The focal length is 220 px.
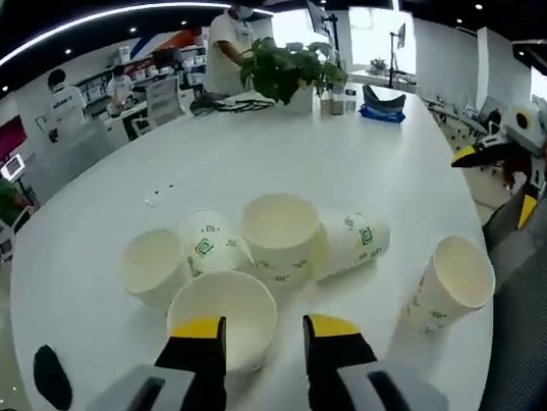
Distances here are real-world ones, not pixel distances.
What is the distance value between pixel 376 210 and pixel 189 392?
32.9 centimetres

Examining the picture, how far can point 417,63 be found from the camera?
329.4 centimetres

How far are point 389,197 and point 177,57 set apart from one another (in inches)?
169.27

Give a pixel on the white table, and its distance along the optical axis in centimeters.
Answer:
(290, 155), 47.4 centimeters

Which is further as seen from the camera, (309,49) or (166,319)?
(309,49)

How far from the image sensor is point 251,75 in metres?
0.694

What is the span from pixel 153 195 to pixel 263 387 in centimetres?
40.1

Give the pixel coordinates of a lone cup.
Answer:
(450, 283)

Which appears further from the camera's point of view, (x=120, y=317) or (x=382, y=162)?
(x=382, y=162)

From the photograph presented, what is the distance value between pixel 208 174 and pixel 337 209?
0.272m

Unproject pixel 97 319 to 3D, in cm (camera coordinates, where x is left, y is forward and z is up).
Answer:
(23.5, 18.5, -15.0)

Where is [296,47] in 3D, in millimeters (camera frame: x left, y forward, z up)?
(-89, 608, 556)

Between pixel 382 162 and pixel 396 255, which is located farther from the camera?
pixel 382 162

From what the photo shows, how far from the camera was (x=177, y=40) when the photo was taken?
4.012 m

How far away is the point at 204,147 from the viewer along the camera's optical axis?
575 mm

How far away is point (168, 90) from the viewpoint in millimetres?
1865

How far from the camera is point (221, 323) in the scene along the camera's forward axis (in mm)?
89

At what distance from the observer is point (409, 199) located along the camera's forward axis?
32.4 cm

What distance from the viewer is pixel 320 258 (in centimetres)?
19.0
